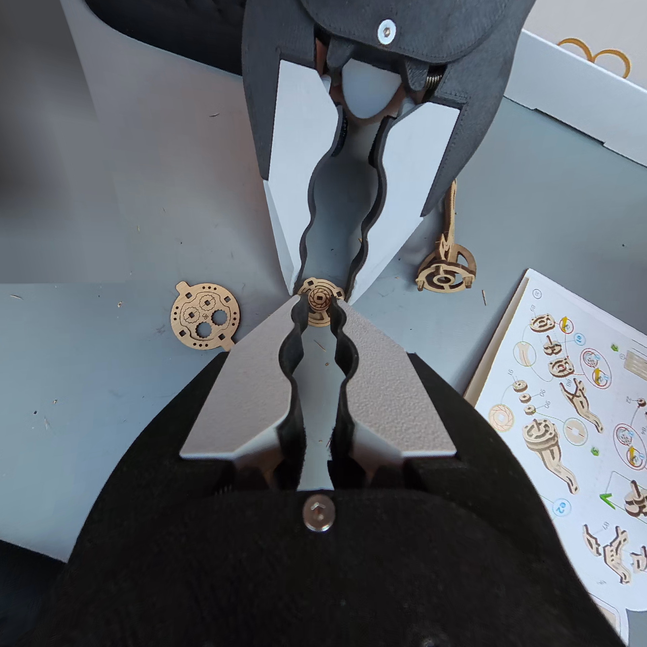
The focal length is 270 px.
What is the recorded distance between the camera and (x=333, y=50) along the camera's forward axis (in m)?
0.096

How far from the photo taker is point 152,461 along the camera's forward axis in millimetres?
62

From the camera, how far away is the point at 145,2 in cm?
16.5

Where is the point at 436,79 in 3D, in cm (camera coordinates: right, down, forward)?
(4.3, -9.2, 10.2)

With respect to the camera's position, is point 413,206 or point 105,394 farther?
point 105,394

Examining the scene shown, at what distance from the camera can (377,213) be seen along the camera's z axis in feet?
0.415

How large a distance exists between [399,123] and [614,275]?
184 mm

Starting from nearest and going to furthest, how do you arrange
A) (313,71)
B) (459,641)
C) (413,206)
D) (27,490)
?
(459,641)
(313,71)
(413,206)
(27,490)

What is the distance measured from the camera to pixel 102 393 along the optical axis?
162mm

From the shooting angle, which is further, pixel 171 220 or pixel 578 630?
pixel 171 220

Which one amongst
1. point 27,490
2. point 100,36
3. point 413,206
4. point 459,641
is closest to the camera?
point 459,641

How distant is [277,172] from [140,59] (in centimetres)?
16.3

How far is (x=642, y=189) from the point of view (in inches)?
7.32

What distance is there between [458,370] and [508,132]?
16.7 centimetres

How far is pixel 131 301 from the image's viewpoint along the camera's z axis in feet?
0.551

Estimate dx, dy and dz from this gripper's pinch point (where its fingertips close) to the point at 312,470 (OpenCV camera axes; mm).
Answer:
(-5, 101, 9)

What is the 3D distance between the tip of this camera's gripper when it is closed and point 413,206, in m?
0.066

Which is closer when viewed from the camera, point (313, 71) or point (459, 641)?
point (459, 641)

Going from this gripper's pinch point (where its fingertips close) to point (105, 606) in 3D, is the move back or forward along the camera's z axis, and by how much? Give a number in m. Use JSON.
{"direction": "back", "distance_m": 0.113}

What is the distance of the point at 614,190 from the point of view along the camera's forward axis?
185 mm

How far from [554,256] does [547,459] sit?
12.7 centimetres

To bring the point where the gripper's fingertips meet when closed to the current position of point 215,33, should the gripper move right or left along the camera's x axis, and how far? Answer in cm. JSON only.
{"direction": "left", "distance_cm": 6.5}

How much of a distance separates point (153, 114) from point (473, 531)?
0.258m

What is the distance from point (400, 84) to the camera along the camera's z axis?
0.119 metres

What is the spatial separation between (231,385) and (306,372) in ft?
0.289

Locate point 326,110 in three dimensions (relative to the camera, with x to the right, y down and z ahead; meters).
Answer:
(0.001, -0.083, 0.106)

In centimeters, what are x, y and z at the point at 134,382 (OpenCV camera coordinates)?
(-11.4, 3.6, 16.3)
